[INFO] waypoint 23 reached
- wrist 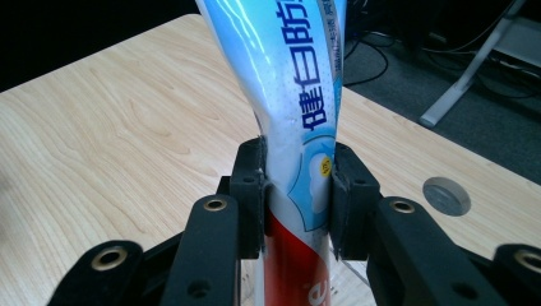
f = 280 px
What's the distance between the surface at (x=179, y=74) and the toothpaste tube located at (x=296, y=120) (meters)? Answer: 0.398 m.
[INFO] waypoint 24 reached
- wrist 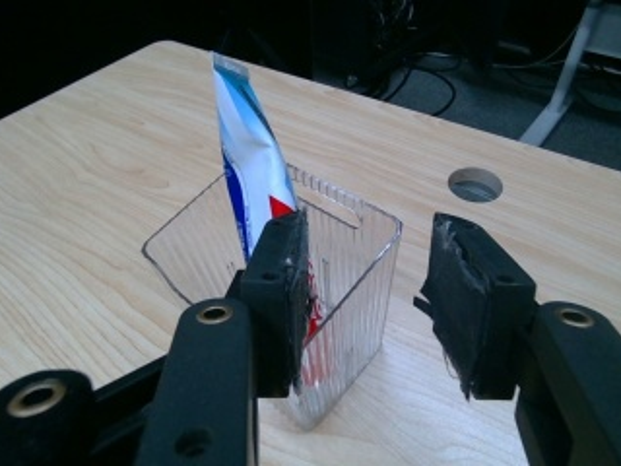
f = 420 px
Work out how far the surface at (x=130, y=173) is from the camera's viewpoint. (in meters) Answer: 0.447 m.
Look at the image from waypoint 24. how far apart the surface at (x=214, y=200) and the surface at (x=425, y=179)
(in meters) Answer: 0.223 m.
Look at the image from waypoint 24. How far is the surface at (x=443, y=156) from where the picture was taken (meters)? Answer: 0.417 m.
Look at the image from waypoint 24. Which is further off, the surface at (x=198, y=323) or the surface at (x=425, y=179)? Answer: The surface at (x=425, y=179).
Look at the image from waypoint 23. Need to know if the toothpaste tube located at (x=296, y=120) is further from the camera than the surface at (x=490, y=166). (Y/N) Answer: N.
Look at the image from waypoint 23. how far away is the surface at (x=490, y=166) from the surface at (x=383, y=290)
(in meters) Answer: 0.352 m.
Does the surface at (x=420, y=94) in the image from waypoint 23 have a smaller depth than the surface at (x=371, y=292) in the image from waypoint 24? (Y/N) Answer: N.
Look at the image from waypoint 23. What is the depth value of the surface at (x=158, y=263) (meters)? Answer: 0.067 m.
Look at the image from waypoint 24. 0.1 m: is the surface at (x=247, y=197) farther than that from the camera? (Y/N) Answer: Y.
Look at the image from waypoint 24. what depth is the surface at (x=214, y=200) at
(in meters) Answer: 0.251 m.
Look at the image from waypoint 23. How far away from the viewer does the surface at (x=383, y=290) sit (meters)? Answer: 0.070 m.
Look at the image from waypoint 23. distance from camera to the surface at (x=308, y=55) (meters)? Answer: 0.079 m.
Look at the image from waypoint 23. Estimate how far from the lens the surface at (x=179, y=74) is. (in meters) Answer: 0.432 m.
